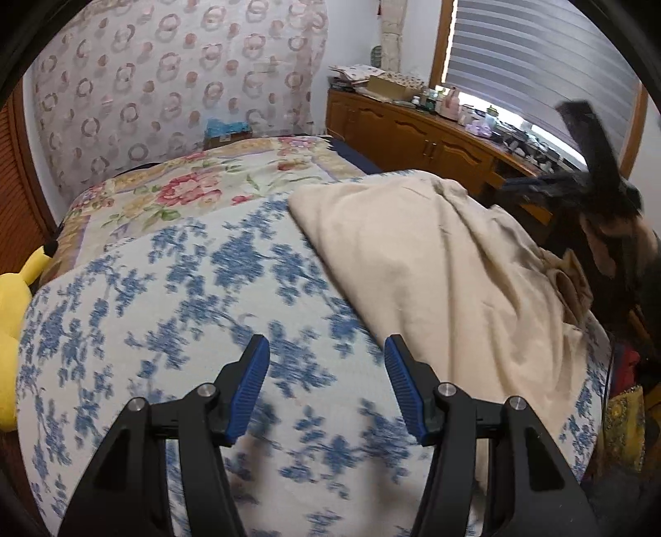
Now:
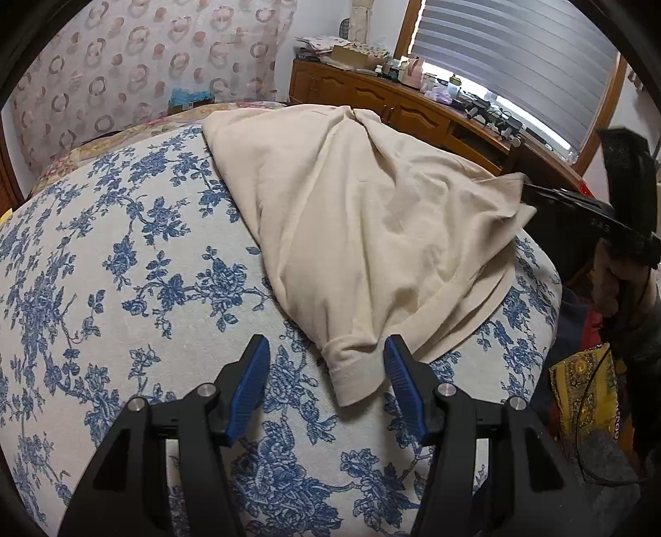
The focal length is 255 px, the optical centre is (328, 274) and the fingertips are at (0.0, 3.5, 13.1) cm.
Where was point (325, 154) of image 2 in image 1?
[443, 259]
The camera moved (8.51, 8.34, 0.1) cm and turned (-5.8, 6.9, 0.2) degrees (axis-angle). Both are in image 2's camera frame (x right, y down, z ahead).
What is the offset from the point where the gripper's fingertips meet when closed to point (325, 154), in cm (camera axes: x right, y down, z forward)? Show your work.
In image 1: (443, 259)
Lens distortion: too large to triangulate
Estimated depth ≈ 21.0 cm
Right of the camera ≈ -0.3 cm
Down from the camera ≈ -10.7 cm
Offset = (right, down, depth) - fingertips = (-0.3, -10.7, 21.0) - (0.0, 3.5, 13.1) = (-0.3, -14.2, 7.9) cm
Would the fingertips close on that exact spot? no
